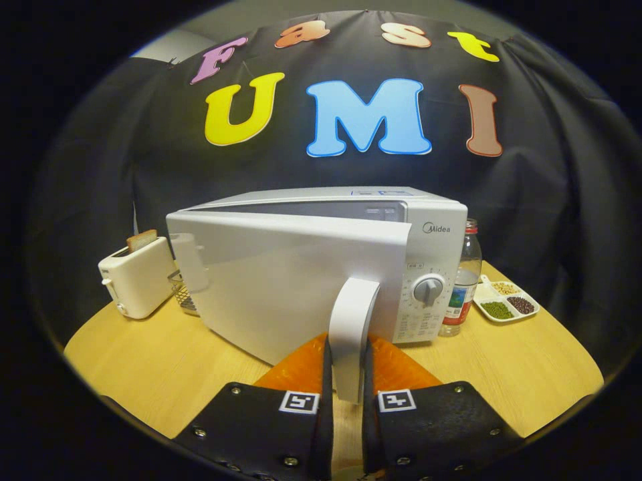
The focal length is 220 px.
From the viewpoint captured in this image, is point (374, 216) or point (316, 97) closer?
point (374, 216)

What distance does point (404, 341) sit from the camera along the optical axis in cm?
27.5

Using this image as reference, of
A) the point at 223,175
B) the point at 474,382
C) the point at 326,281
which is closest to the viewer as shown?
the point at 326,281

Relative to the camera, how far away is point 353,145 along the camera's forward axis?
54.5 centimetres

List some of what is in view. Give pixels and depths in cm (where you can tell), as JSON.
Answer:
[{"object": "microwave door handle", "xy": [352, 327], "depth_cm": 10.8}, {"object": "bench", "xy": [181, 374]}]

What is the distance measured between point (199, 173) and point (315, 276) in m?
0.747

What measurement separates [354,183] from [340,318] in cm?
52.6

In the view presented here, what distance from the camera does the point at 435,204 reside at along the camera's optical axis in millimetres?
200

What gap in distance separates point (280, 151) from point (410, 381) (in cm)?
66.6

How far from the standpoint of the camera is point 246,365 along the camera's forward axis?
26.7cm

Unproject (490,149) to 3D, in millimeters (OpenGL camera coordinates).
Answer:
(484, 323, -445)

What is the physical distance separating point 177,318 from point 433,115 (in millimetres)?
872

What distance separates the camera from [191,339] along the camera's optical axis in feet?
1.058

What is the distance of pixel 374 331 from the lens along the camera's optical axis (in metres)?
0.133

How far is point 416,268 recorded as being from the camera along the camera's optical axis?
8.96 inches

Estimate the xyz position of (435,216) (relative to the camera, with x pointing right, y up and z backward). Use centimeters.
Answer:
(11.6, 3.0, -20.2)

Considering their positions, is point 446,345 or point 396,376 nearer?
point 396,376

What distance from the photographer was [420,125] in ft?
1.569
